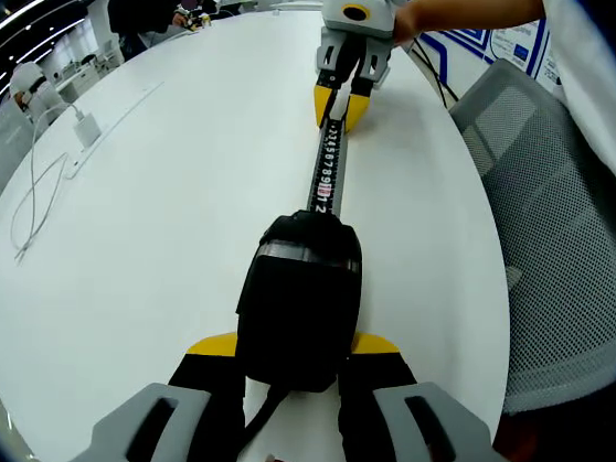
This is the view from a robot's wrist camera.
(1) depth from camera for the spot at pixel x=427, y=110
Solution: 304 mm
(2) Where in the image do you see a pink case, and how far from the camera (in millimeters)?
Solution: Not in the image
